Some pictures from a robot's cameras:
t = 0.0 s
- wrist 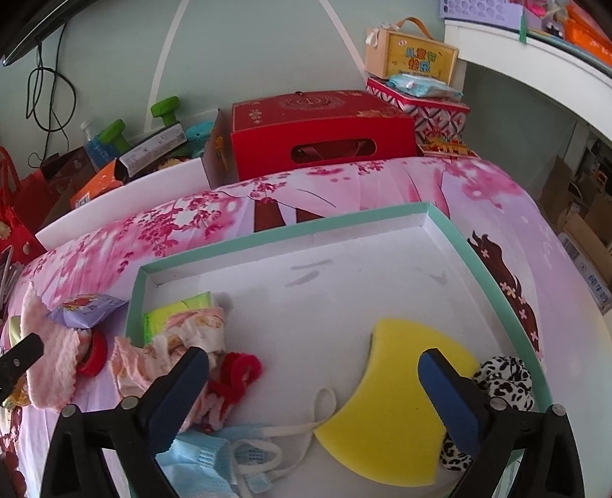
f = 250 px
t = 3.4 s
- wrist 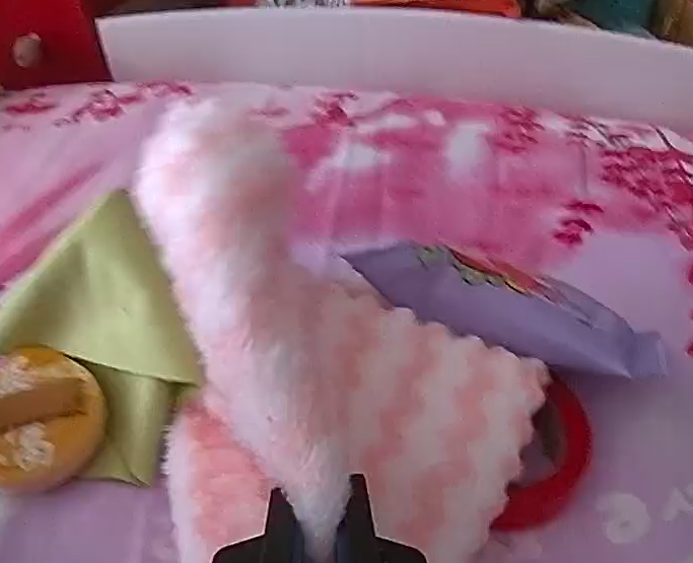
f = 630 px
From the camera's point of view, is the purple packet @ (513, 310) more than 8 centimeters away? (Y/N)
Y
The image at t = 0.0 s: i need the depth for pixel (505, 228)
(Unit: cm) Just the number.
23.7
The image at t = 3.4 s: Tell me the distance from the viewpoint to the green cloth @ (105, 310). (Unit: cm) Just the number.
17.3
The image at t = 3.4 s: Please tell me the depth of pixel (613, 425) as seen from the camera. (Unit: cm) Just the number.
17.9
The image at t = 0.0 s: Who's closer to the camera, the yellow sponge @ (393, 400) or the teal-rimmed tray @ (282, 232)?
yellow sponge
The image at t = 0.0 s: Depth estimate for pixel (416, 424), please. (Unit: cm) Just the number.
10.3
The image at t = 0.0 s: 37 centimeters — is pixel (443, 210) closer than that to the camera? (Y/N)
Y
